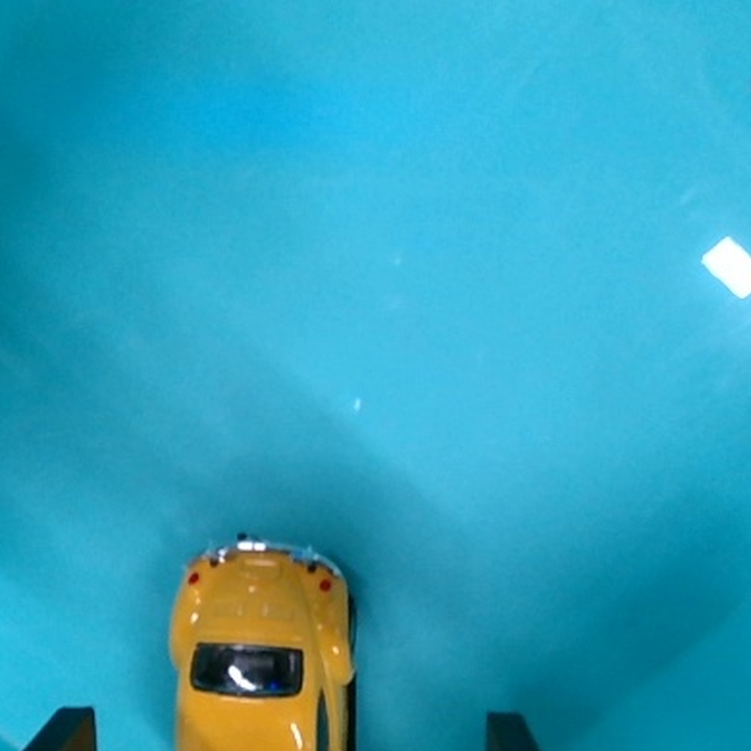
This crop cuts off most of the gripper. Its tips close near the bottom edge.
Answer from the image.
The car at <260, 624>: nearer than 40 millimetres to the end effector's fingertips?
Yep

